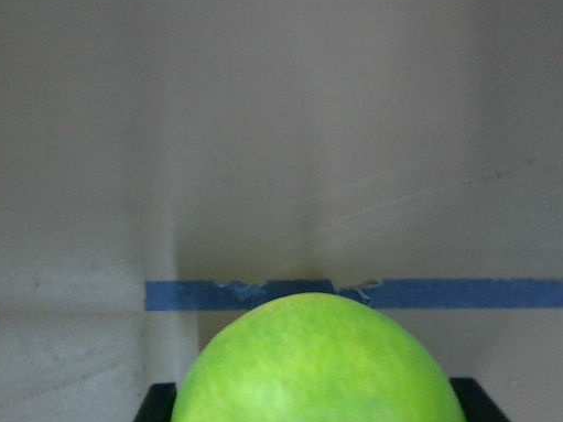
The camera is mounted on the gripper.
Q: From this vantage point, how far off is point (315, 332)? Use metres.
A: around 0.136 m
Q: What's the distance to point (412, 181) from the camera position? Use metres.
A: around 0.158 m
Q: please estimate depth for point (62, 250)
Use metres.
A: around 0.159 m
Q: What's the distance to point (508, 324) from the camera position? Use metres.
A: around 0.166 m
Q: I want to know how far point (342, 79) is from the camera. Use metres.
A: around 0.153 m
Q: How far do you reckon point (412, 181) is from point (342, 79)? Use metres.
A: around 0.038 m
